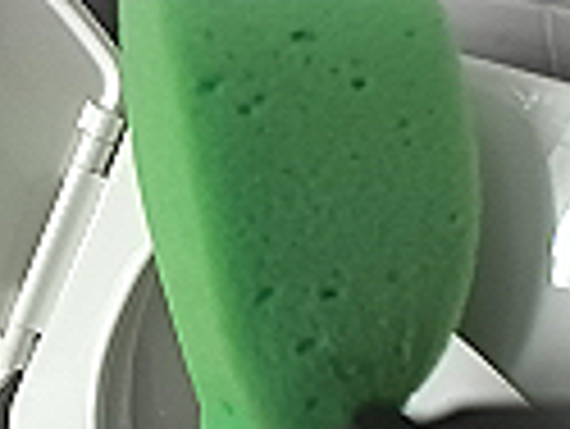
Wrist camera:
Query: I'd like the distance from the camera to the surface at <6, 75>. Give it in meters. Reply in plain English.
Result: Close to 0.233 meters.
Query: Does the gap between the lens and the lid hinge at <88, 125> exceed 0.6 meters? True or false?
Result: false
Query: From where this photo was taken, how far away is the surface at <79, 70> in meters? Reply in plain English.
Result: It's about 0.251 meters away.
